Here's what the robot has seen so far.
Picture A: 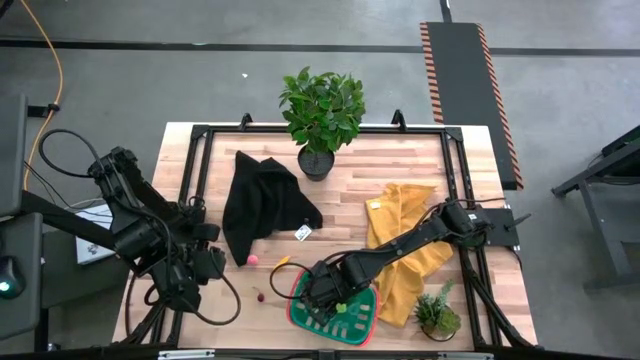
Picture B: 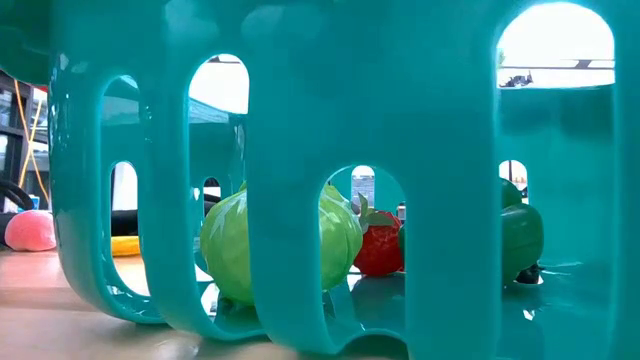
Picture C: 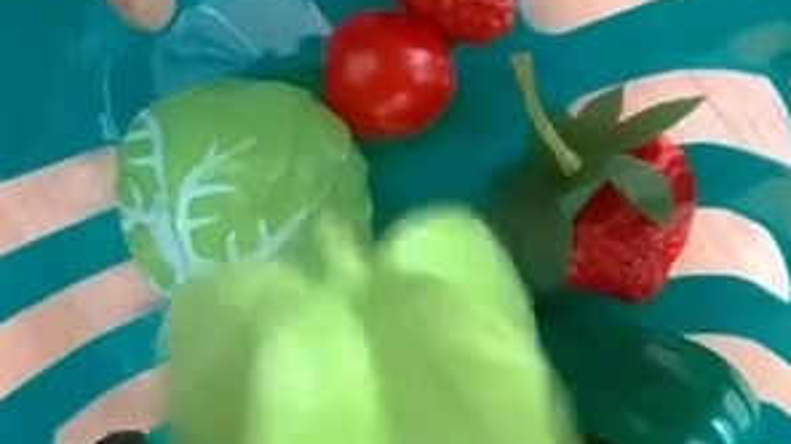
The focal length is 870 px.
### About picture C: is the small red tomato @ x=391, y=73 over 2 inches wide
Nope.

